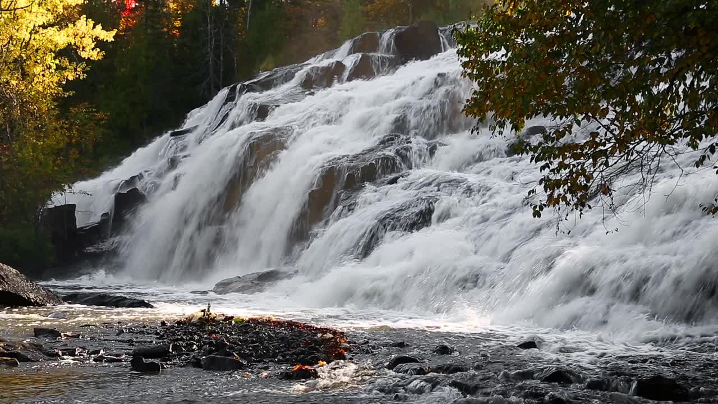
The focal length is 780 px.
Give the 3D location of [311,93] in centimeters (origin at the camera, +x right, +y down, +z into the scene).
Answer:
(-218, -491, 3525)

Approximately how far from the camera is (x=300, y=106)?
32.8 meters

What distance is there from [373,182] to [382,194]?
1509mm

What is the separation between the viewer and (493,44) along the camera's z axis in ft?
34.1

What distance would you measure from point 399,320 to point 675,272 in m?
5.07

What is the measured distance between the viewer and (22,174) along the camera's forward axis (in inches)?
1109

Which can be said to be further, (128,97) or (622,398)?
(128,97)

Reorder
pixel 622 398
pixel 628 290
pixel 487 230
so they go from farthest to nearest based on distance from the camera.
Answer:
pixel 487 230 → pixel 628 290 → pixel 622 398

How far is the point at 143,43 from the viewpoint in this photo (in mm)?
51656

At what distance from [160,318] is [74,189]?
22.9 meters

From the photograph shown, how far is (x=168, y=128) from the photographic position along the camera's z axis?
2029 inches

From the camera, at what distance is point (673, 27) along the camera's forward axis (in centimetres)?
776

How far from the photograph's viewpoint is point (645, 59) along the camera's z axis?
27.2 ft

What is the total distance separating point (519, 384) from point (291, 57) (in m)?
49.4

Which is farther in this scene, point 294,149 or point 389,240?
point 294,149

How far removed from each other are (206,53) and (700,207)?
1682 inches

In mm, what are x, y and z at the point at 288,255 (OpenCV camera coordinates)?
(-2141, 1629, 23578)

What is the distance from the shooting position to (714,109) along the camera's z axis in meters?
8.27

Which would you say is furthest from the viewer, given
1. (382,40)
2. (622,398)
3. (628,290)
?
(382,40)

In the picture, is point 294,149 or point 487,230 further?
point 294,149

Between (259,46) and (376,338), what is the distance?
46.0m

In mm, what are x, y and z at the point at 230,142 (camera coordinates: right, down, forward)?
(-4926, -2264, 29672)

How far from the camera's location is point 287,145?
2808 cm
